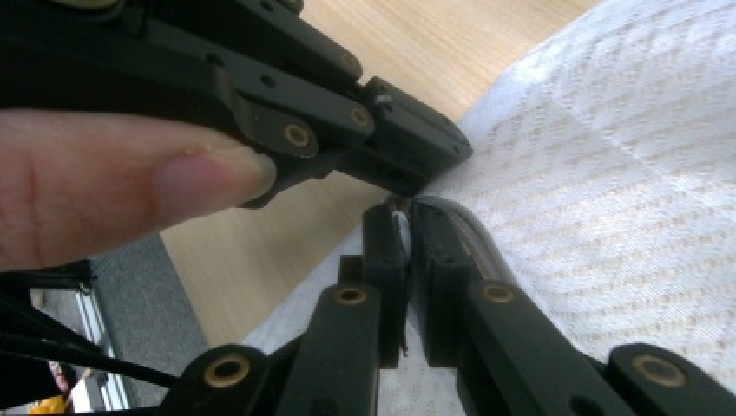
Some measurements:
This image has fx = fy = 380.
Operator: Taking 5cm as the threshold, is the surface at (582, 89) beyond it from the camera? Yes or no?
Robot: yes
Operator: How much is the distance from the surface at (582, 89) to the surface at (452, 32)? (in centimeters)
Robot: about 5.8cm
Operator: For this image, determine the depth of the surface at (51, 241). (in centimeters)
Robot: about 4.8cm
Operator: Verify: the surface at (389, 260) has smaller depth from the camera than the surface at (538, 28). Yes or no?
Robot: yes
Operator: Between the surface at (452, 32) and the surface at (492, 217), what's closest to the camera?
Robot: the surface at (492, 217)
